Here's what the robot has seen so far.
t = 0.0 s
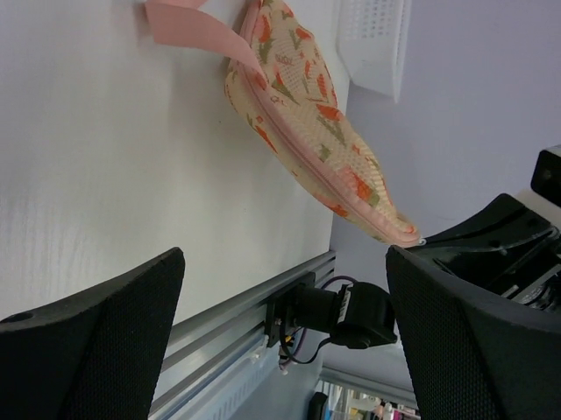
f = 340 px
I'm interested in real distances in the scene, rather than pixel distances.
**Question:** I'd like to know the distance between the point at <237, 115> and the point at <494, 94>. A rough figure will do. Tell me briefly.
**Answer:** Best guess: 62 cm.

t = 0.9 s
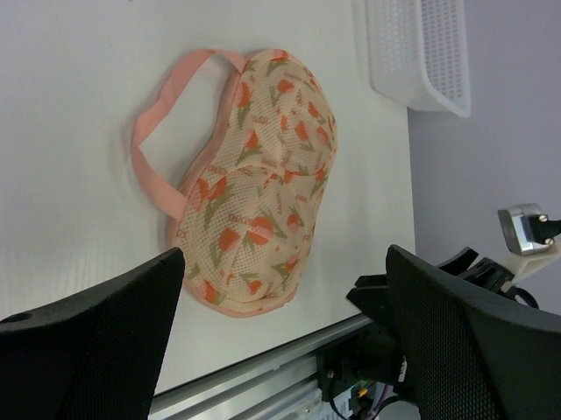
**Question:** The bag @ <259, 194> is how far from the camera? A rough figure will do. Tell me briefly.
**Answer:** Maybe 34 cm.

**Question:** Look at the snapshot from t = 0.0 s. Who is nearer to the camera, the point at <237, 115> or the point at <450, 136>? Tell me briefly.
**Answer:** Looks like the point at <237, 115>.

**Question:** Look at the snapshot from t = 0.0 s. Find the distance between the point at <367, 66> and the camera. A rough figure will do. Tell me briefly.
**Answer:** Close to 61 cm.

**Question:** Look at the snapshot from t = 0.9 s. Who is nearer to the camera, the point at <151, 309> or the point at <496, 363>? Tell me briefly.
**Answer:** The point at <496, 363>.

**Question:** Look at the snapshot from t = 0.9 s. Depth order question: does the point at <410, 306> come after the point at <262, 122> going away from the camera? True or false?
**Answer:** false

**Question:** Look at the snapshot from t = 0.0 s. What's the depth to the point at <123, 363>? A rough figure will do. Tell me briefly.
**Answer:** It's about 9 cm away.

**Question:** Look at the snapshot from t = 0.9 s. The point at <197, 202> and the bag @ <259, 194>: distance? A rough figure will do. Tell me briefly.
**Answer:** I'd say 6 cm.

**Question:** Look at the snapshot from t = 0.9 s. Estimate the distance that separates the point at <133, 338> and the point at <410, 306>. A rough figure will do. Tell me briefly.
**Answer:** Straight line: 9 cm.

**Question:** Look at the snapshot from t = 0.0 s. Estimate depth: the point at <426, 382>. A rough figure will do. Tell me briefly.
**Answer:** The camera is 11 cm from the point at <426, 382>.

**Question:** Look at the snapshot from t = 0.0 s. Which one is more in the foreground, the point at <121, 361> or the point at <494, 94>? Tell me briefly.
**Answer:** I'd say the point at <121, 361>.

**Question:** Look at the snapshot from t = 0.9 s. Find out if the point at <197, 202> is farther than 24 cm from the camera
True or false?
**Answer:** true

